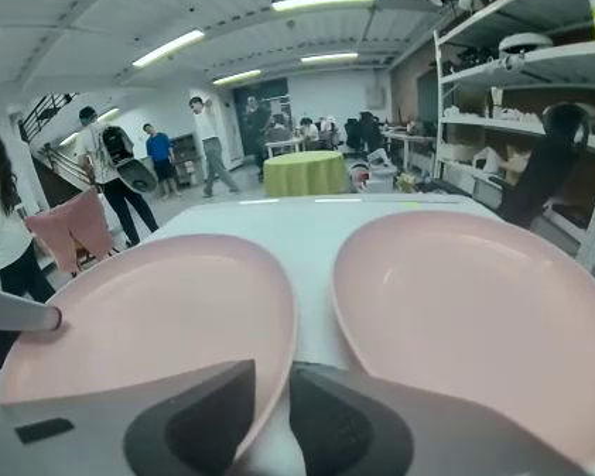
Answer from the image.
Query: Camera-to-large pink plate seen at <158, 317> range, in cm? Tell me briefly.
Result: Close to 13.3 cm.
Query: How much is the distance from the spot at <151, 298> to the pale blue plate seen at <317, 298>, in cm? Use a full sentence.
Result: I can't find the pale blue plate in this picture.
